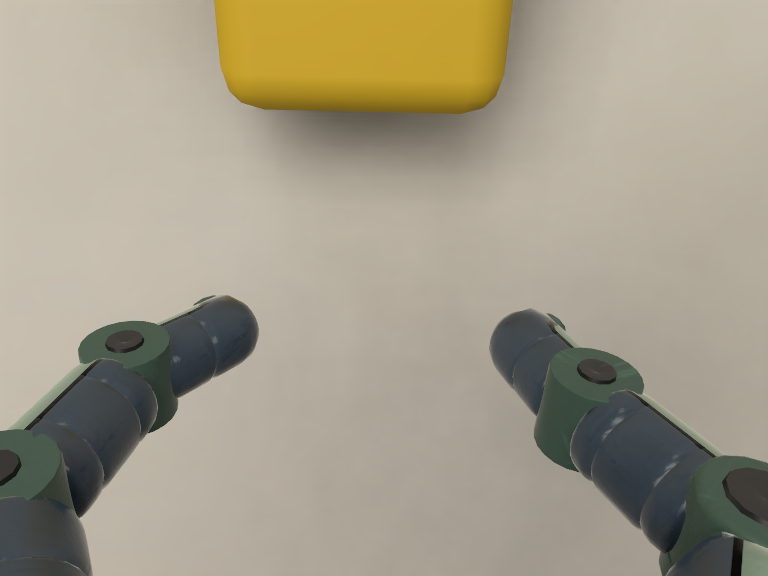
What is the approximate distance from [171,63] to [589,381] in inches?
4.83

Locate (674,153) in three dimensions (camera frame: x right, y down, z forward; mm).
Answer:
(75, -35, 160)

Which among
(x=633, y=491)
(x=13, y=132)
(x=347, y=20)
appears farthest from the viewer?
(x=13, y=132)

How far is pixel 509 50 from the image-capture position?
0.147 m

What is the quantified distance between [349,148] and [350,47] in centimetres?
4.8

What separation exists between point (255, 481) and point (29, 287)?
0.313ft

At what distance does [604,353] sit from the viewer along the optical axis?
8.0cm

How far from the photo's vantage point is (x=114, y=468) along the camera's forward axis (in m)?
0.066

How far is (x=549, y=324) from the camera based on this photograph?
3.41 inches

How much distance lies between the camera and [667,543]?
0.063m

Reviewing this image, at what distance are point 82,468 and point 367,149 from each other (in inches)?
4.45

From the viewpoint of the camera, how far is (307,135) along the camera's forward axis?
15.6 cm

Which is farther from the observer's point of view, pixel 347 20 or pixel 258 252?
pixel 258 252

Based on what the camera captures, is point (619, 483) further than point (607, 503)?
No

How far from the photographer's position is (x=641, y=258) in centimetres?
17.5

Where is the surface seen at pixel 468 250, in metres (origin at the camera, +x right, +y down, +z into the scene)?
(0.024, -0.010, 0.172)

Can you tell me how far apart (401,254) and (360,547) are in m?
0.122

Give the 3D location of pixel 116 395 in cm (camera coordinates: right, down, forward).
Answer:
(-3.0, 1.2, 6.9)

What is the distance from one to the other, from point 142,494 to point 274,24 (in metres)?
0.172

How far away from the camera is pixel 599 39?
146 mm

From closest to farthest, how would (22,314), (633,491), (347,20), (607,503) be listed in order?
(633,491) < (347,20) < (22,314) < (607,503)

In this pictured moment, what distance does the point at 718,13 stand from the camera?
0.473 ft

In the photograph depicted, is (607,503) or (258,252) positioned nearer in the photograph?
(258,252)
